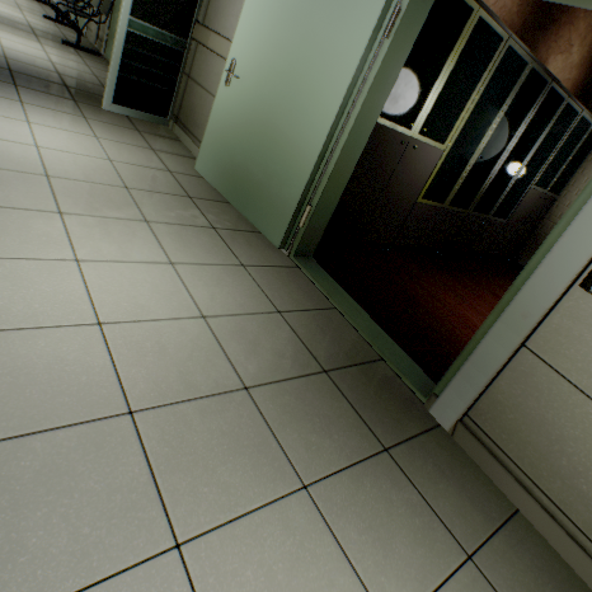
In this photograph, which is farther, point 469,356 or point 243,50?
point 243,50

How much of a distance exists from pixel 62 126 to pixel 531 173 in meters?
5.21

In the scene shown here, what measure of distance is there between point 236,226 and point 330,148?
100cm

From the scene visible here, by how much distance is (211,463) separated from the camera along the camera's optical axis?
1527 millimetres

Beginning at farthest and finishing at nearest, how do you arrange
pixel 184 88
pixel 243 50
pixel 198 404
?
pixel 184 88
pixel 243 50
pixel 198 404

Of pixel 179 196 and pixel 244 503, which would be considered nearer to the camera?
pixel 244 503

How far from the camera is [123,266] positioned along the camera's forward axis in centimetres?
228

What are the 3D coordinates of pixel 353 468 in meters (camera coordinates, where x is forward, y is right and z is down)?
(1.75, 0.25, 0.72)

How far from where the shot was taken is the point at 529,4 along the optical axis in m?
3.85

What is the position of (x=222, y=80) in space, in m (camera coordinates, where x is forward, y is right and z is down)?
(3.50, -0.63, -1.90)

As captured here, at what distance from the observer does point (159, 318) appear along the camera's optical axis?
6.71ft

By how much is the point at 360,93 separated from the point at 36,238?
6.88 feet

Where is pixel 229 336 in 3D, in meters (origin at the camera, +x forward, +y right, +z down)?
(2.14, -0.34, 0.20)

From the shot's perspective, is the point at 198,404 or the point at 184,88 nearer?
the point at 198,404

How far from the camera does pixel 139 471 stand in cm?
140

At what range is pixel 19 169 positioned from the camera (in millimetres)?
2682

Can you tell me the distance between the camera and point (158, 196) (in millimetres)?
3172

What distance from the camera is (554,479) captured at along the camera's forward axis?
5.96 feet

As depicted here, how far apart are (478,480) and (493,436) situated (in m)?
0.22

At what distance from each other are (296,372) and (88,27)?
869 cm

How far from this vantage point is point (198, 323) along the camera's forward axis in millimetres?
2129

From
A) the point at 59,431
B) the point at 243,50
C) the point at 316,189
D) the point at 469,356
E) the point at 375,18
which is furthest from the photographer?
the point at 243,50

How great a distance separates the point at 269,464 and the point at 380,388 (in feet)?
2.91
